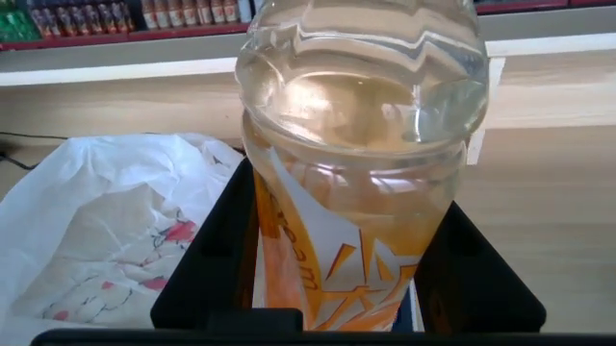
Which one's further back, the point at (486, 164) or the point at (99, 296)? Answer in a sentence.

Of the point at (486, 164) and the point at (99, 296), the one with the larger depth is the point at (486, 164).

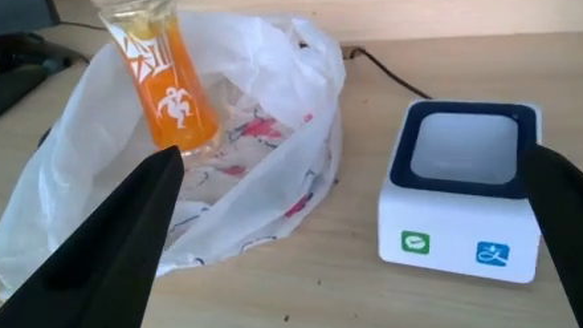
Which one's further back, the point at (520, 71) or the point at (135, 23)? Answer in a sentence.

Of the point at (520, 71) and the point at (135, 23), the one with the larger depth is the point at (520, 71).

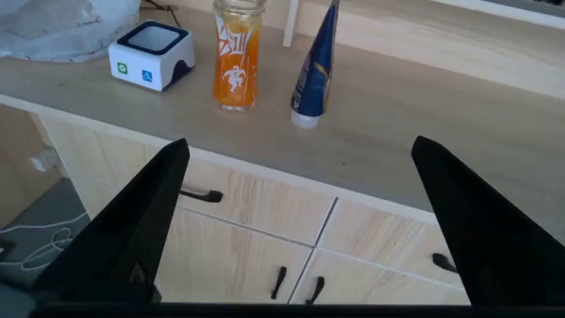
Which one's further back, the point at (431, 285) or the point at (212, 183)? Answer in a sentence.

Of the point at (431, 285) and the point at (212, 183), the one with the larger depth is the point at (431, 285).

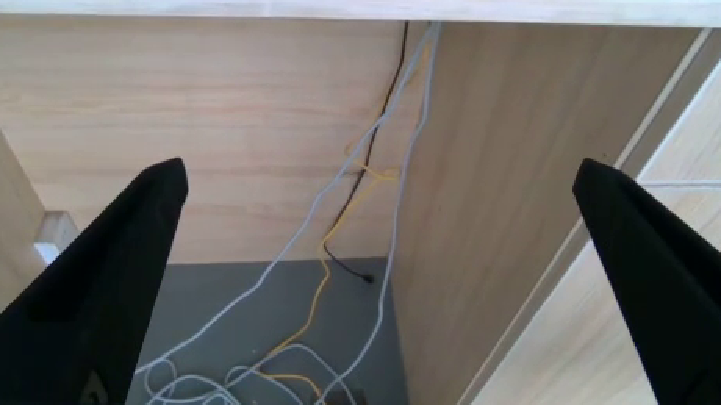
Which one's further back, the point at (271, 390) or the point at (432, 11)? Answer in a sentence.

Of the point at (271, 390) and the point at (432, 11), the one with the larger depth is the point at (271, 390).

